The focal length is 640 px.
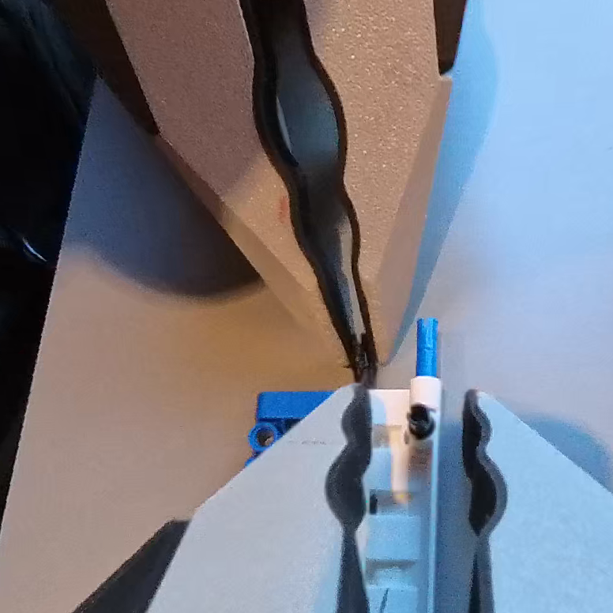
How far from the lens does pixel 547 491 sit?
9.2cm

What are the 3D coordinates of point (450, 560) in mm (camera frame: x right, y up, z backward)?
(34, -59, -135)

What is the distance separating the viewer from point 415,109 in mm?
139

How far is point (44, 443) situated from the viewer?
0.183m

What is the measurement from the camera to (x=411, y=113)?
0.139 meters

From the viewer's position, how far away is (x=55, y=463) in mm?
179

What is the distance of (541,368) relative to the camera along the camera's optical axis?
5.99 inches

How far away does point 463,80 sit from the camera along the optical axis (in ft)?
0.663

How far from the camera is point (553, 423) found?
144 millimetres

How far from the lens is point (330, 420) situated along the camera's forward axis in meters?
0.119
